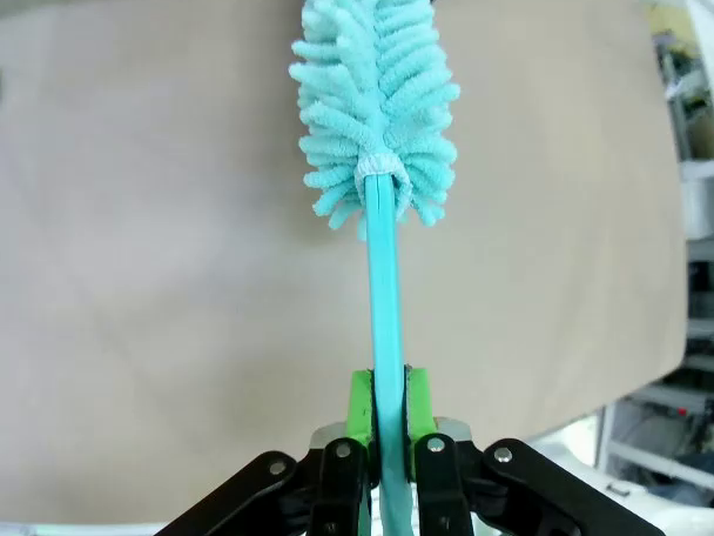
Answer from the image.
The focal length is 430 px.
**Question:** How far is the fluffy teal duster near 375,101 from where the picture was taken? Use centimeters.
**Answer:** About 14.1 cm

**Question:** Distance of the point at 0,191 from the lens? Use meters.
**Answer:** About 0.228 m

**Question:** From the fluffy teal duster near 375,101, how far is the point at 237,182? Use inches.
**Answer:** About 6.7 in

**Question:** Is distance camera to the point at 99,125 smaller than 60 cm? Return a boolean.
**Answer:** True

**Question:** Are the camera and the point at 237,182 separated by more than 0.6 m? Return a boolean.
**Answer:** False

